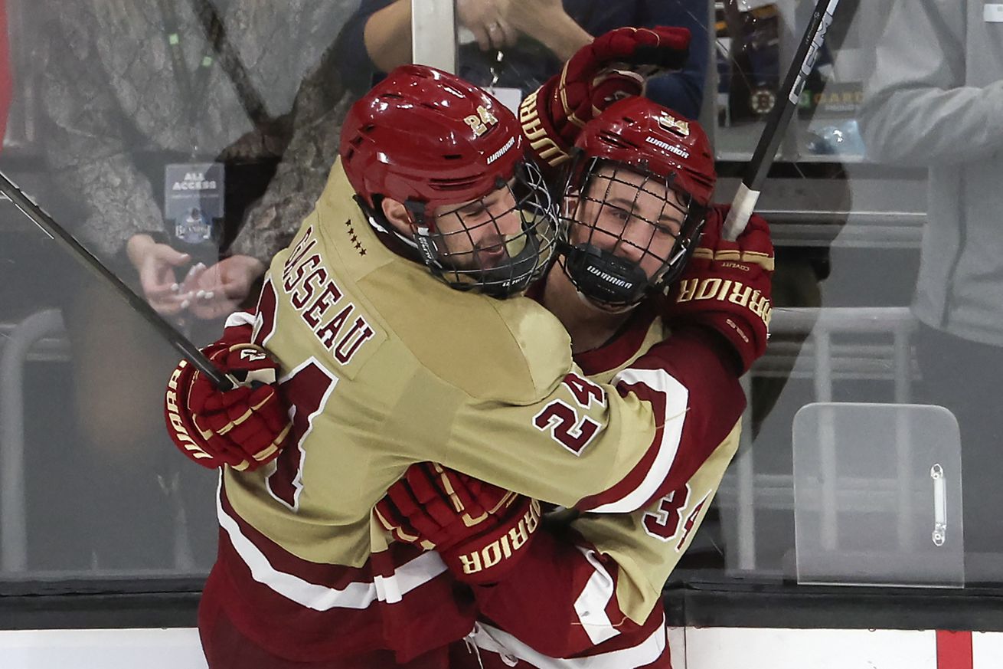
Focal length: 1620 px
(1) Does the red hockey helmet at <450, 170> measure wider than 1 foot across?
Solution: No.
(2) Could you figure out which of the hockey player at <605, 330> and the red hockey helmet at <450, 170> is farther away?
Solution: The hockey player.
